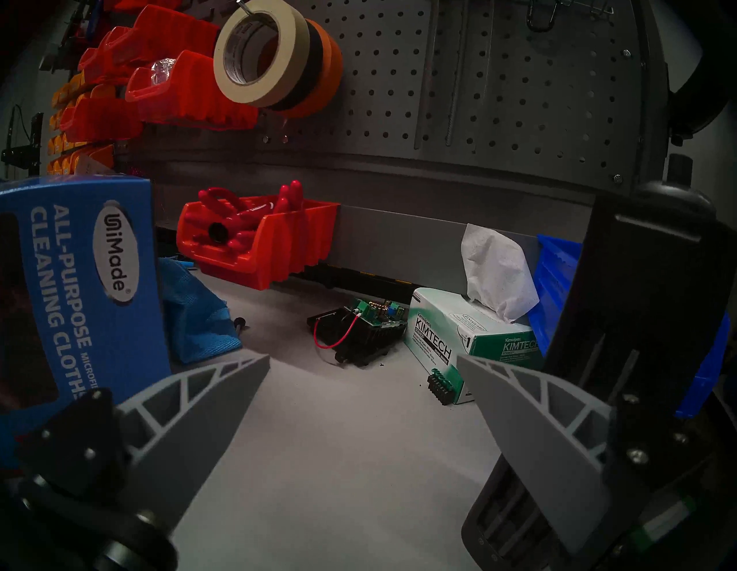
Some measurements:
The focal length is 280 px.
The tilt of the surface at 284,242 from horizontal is 83 deg.
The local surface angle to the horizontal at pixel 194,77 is 82 deg.
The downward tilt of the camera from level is 20 deg.
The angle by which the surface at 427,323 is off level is 90 deg.
